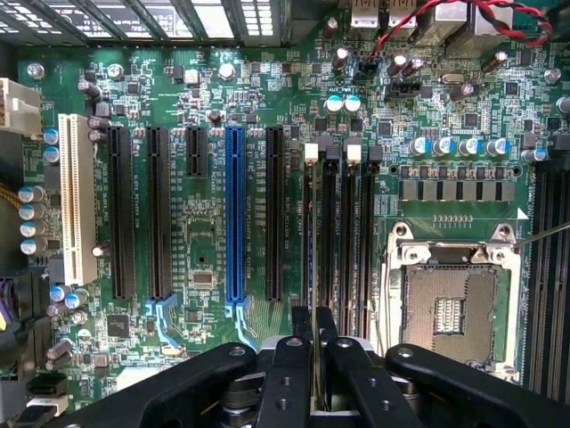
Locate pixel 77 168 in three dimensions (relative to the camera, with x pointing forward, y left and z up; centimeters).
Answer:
(17.2, 10.2, 2.5)

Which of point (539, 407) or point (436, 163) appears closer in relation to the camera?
point (539, 407)

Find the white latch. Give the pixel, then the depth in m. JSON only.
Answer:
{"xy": [311, 154], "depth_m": 0.168}

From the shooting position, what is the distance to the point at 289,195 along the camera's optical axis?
187mm

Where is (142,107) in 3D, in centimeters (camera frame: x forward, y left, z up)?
(18.4, 7.5, 5.8)

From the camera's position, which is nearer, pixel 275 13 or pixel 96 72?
pixel 275 13

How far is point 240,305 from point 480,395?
0.390ft

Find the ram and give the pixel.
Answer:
[316, 361]

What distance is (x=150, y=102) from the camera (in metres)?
0.18

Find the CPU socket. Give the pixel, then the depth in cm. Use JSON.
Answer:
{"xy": [450, 304], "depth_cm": 19.0}

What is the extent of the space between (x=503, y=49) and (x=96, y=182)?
226mm

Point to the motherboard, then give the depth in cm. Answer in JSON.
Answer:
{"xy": [206, 224], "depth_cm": 18.9}

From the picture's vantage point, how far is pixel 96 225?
0.19 m

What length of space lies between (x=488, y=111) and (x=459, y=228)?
6.4 centimetres

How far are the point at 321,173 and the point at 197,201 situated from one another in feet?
0.22

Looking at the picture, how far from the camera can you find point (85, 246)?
0.585ft

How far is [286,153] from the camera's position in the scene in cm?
18.6

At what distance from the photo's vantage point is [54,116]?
7.24 inches

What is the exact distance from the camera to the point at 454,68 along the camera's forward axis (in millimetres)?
182

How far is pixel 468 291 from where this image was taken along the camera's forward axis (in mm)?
189

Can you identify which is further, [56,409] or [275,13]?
[56,409]
